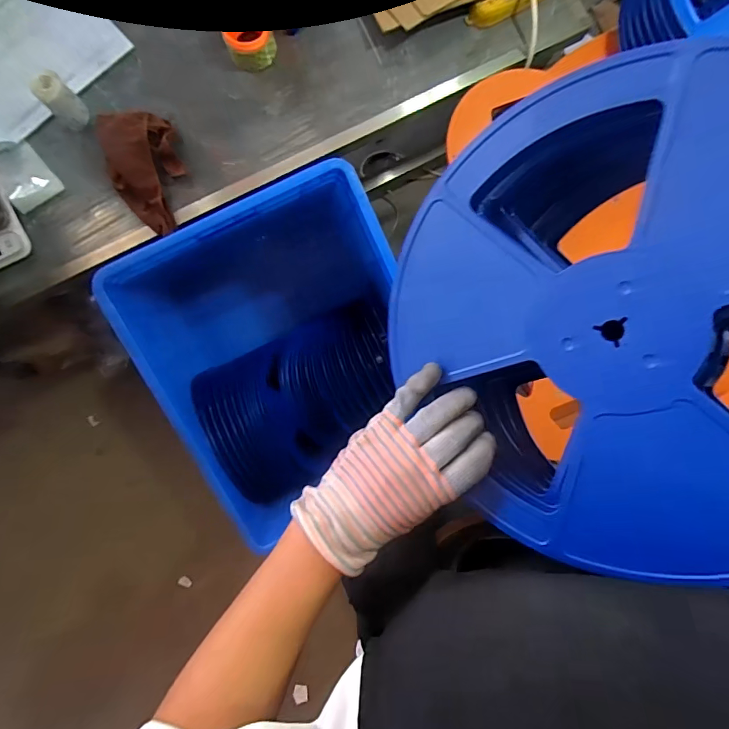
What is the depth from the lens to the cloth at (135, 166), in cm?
76.3
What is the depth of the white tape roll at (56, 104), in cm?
73.1
